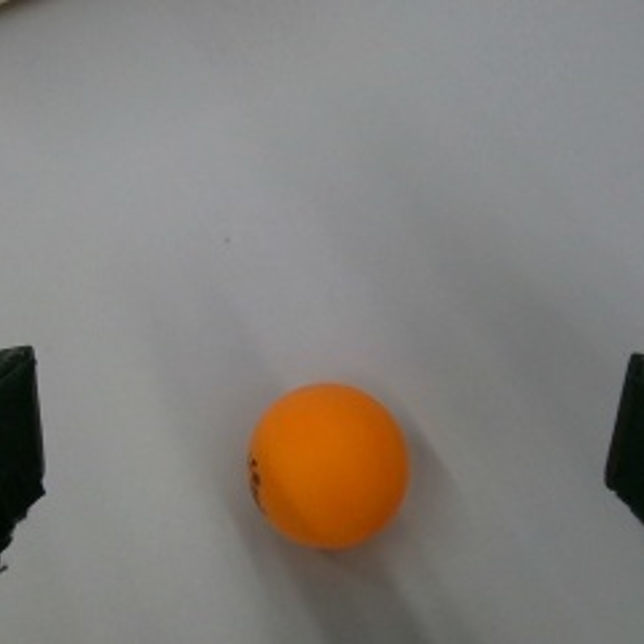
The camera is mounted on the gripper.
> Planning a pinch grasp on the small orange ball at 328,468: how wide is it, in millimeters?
About 37 mm.
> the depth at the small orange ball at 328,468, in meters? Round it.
I'd say 0.13 m.
